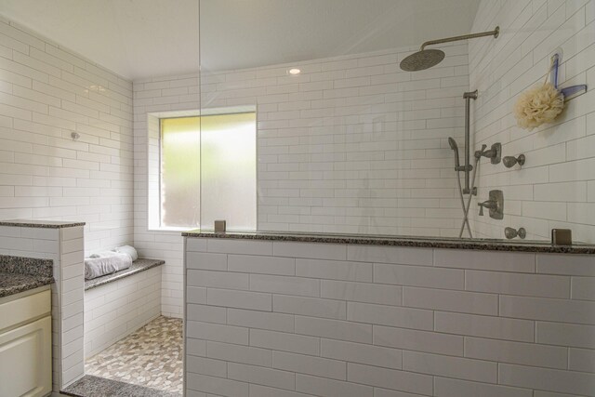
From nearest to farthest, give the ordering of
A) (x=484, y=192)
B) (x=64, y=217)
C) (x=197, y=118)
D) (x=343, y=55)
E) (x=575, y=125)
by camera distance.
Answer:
1. (x=575, y=125)
2. (x=484, y=192)
3. (x=343, y=55)
4. (x=64, y=217)
5. (x=197, y=118)

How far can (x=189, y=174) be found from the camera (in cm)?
286

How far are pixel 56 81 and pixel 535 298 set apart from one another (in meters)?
3.20

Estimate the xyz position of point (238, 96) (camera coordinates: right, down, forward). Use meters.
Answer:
(-0.45, -0.77, 2.09)

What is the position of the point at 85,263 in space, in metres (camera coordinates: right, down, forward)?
(-1.65, 0.51, 2.16)

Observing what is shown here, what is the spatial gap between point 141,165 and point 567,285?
3.21 m

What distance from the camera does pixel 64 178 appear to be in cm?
223

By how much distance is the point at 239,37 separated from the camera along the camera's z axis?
1864 mm

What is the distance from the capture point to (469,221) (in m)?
1.36

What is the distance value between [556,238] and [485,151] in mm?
684

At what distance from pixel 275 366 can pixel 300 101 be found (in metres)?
1.65

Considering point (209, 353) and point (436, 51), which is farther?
point (436, 51)

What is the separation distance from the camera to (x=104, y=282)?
2141 millimetres

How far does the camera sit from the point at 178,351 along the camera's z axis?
7.06 feet

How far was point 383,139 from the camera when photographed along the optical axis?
166 centimetres

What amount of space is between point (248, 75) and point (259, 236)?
147cm

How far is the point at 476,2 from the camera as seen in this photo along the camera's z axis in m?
1.48

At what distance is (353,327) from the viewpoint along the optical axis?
3.47 feet

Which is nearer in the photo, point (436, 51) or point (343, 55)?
point (436, 51)

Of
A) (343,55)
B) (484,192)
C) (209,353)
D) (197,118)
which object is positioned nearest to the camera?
(209,353)

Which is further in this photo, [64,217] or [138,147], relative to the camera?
[138,147]

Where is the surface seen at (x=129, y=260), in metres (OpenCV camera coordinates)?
(-1.53, 0.57, 2.52)

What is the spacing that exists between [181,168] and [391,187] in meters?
2.19
